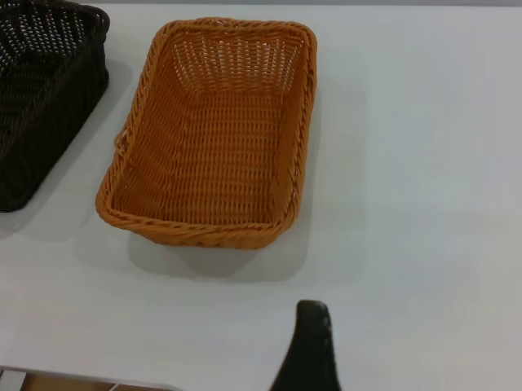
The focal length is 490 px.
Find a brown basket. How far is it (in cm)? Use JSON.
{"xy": [196, 232], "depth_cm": 43.8}
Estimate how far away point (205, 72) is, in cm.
64.9
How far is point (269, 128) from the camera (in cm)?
61.8
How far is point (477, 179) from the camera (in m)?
0.559
